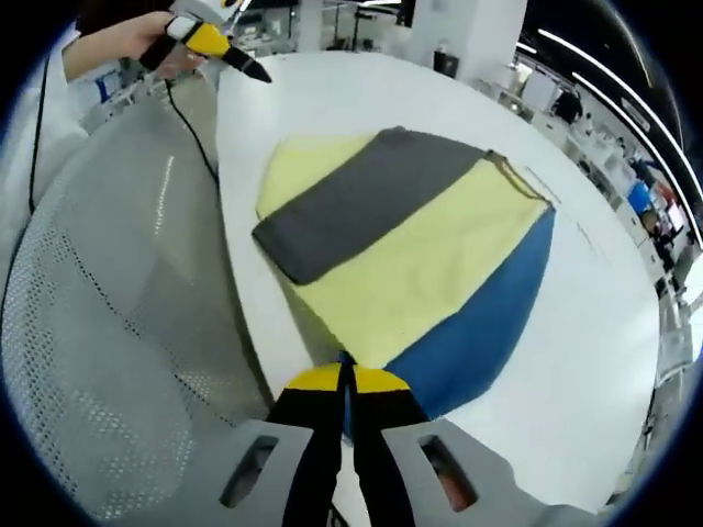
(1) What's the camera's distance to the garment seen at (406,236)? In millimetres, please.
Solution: 216 mm.
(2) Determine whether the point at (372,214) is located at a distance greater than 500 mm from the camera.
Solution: Nope.
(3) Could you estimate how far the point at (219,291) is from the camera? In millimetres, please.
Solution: 193 mm.
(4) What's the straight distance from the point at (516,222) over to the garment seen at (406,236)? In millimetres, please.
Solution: 160 mm.
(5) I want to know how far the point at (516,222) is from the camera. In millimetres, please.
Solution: 234 mm.
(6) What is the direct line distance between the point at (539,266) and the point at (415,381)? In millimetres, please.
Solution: 204 mm.
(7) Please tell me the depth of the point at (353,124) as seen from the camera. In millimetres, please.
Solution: 351 mm.
